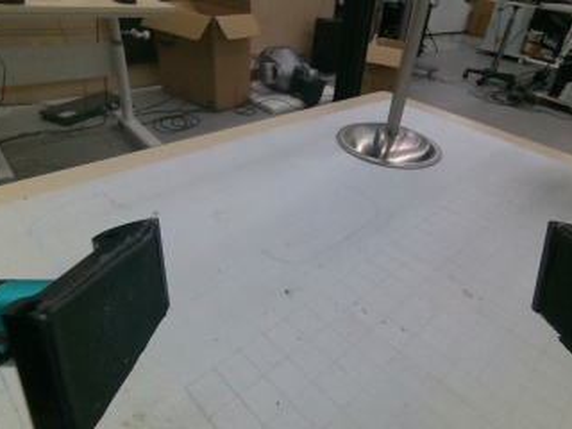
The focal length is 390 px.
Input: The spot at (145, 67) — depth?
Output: approximately 238.9 cm
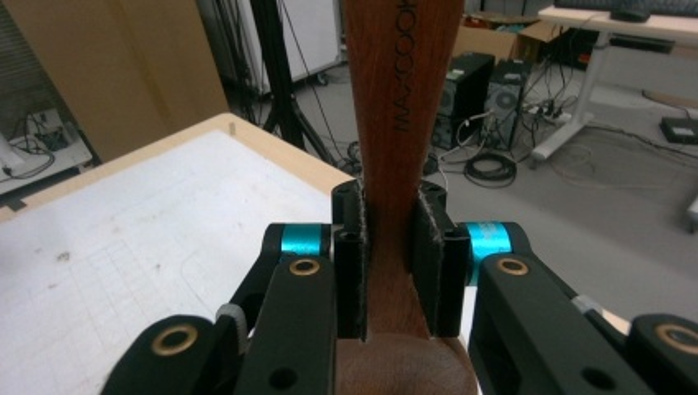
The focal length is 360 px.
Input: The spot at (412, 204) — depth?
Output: approximately 9.3 cm
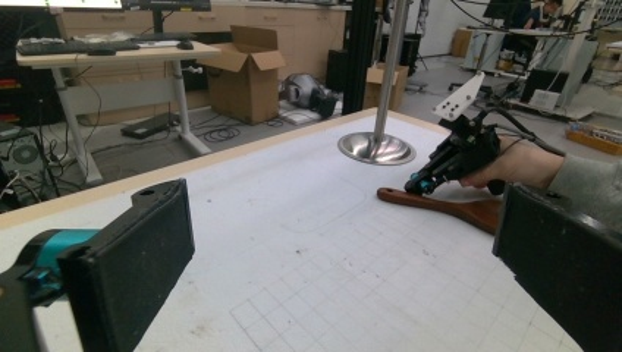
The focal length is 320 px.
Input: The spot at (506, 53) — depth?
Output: approximately 369.5 cm
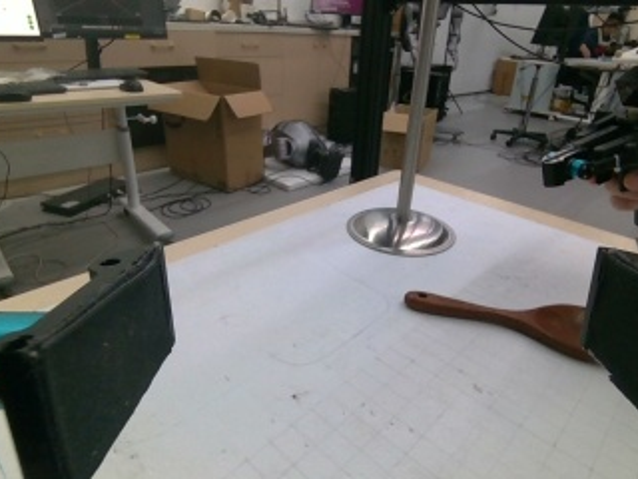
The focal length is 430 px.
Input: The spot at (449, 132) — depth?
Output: approximately 371.9 cm
